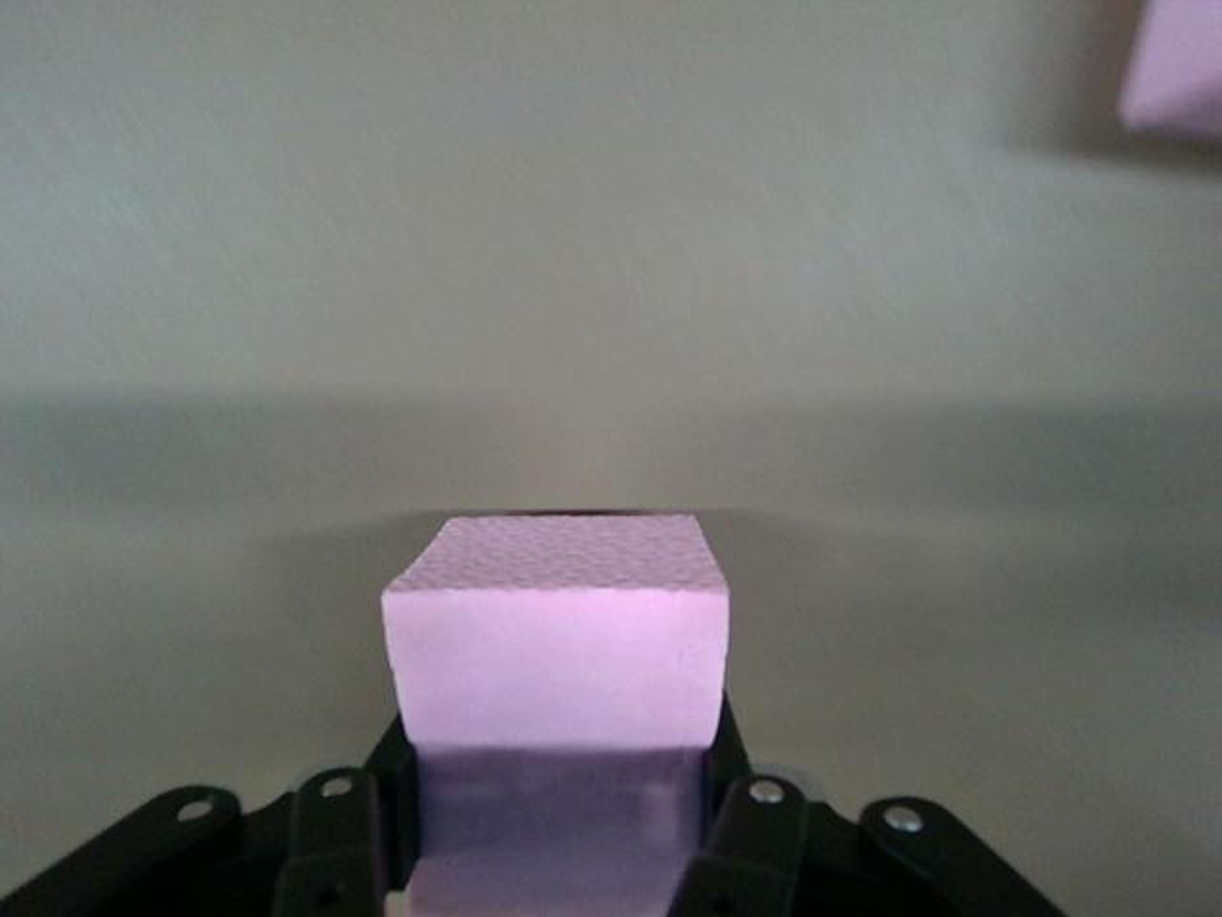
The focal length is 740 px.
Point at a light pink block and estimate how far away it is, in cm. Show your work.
Position in the image: (545, 631)
Edges: (386, 633), (726, 633)
Apparent span = 726 − 386 = 340 px
True span ≈ 5.7 cm
Depth = focal length × true span / apparent span = 740 × 5.7 / 340 = 12.4 cm
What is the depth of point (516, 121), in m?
0.183
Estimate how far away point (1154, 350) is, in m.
0.199
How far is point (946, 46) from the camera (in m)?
0.183
